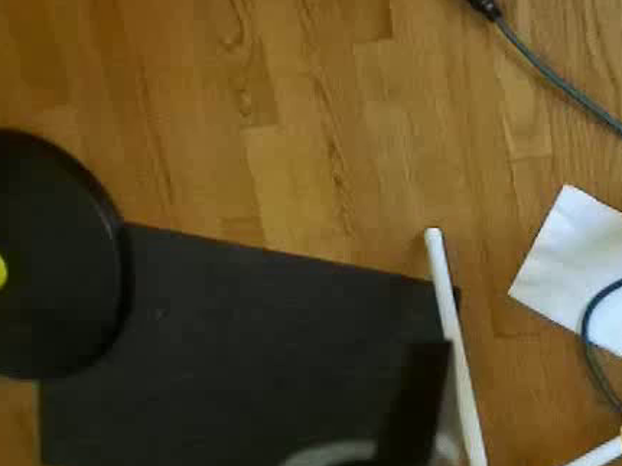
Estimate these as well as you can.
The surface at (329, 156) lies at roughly 133 cm from the camera.
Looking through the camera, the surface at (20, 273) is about 155 cm away.
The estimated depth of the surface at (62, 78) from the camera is 146 cm.
